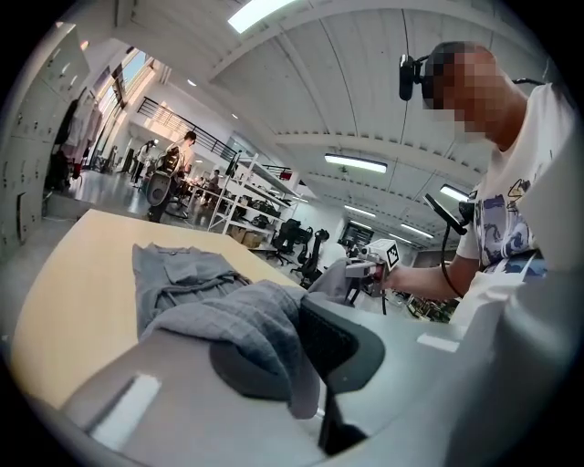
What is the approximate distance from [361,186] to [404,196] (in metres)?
1.235

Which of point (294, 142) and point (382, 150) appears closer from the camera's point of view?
point (382, 150)

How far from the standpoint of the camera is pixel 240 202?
250.7 centimetres

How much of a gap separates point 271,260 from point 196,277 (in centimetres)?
307.8

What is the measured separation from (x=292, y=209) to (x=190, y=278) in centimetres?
367.3

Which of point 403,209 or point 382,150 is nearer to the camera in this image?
point 382,150

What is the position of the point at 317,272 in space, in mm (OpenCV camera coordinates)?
(419, 646, 2098)

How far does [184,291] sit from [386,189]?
14.156 feet

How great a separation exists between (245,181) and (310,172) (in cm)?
279.1

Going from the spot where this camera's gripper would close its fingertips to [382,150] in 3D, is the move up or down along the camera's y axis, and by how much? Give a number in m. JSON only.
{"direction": "up", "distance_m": 1.385}

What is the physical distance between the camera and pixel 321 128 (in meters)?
2.152

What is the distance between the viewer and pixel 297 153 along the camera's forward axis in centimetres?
345.0

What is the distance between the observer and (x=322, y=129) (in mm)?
2164

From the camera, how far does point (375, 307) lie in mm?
2670

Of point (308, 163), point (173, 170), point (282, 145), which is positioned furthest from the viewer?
point (308, 163)

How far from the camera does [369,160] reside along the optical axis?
2.005m

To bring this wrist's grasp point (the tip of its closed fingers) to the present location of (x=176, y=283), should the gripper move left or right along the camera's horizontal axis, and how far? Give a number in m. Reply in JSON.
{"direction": "left", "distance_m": 0.335}

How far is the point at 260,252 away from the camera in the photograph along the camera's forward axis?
358.7 cm

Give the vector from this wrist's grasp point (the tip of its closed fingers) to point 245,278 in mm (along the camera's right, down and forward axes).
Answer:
(-194, 145, 434)

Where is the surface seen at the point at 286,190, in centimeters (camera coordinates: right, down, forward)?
(-12.0, -111.6, 362.0)

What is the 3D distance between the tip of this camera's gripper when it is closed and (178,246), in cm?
71.8

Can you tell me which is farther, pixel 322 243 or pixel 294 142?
pixel 294 142

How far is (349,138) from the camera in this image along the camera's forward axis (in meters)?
2.029

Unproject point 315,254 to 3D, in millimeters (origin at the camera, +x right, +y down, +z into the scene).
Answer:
(384, 366, 2097)

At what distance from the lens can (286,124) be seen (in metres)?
2.403

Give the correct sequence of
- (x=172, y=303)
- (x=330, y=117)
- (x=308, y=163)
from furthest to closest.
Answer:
(x=308, y=163), (x=330, y=117), (x=172, y=303)

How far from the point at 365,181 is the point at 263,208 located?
2.817 m
